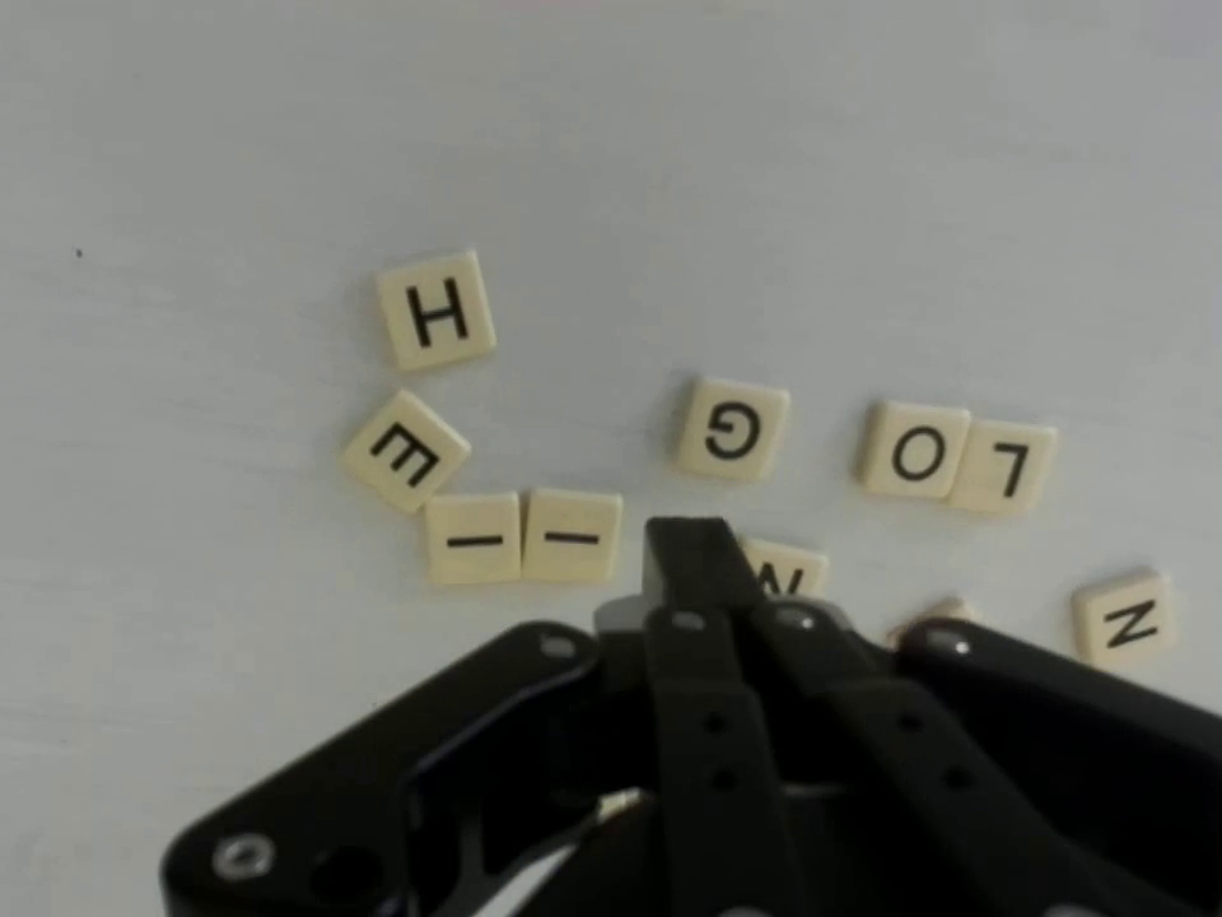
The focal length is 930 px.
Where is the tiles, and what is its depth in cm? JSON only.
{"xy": [733, 429], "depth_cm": 18.5}
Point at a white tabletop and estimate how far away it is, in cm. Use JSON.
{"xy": [23, 662], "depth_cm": 19.4}
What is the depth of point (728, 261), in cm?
17.6
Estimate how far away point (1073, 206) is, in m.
0.177
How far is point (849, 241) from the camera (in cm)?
17.6
